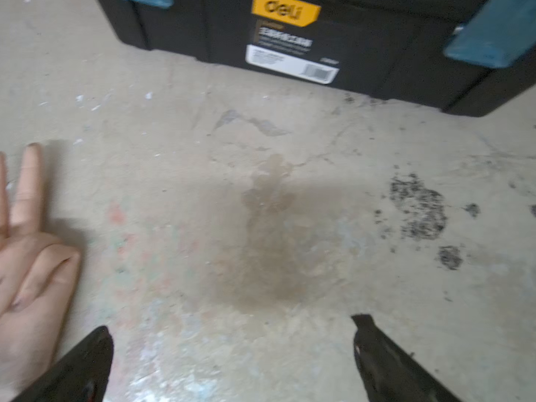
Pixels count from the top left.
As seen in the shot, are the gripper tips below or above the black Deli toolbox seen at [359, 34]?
Below
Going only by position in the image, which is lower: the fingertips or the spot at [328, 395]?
The spot at [328, 395]
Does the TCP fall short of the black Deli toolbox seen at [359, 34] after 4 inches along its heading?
Yes
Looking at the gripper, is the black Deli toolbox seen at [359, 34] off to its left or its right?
Right
